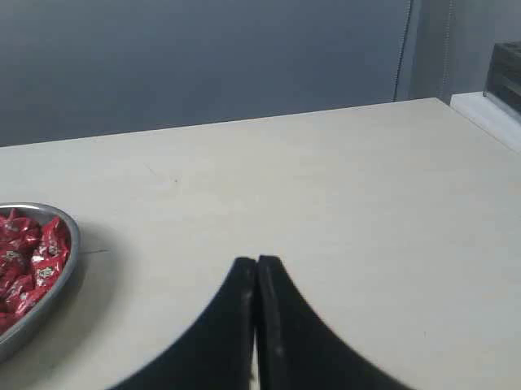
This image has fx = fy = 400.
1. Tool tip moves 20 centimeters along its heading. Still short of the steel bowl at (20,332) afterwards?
no
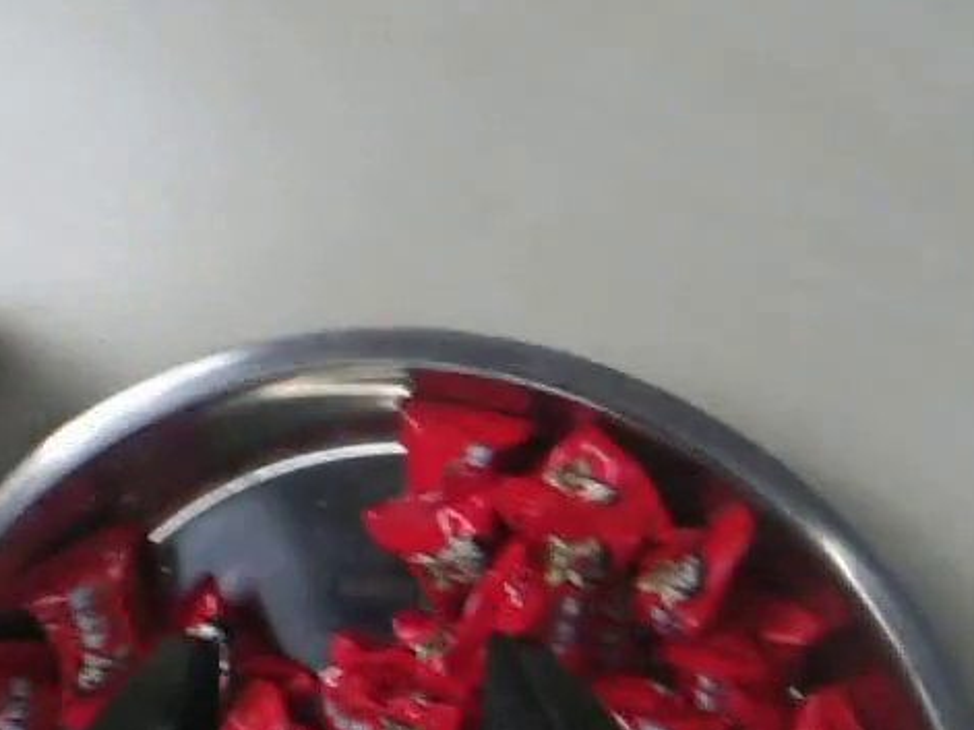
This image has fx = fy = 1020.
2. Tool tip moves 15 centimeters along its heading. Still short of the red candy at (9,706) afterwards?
no
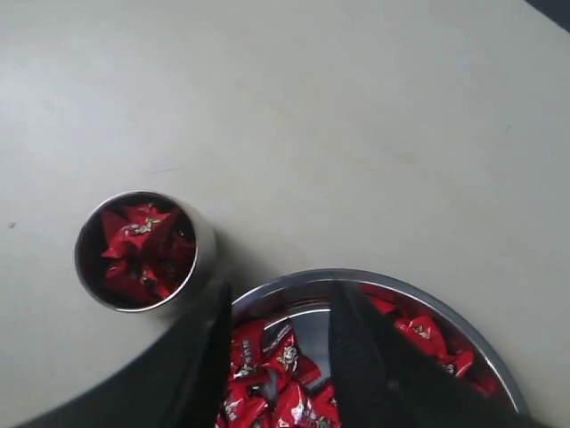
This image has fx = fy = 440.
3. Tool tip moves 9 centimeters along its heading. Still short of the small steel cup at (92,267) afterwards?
yes
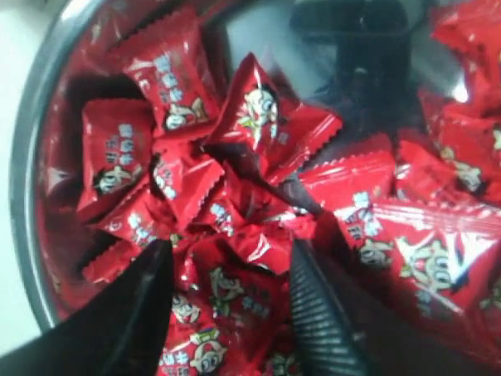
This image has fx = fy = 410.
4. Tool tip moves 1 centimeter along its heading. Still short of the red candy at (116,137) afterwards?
yes
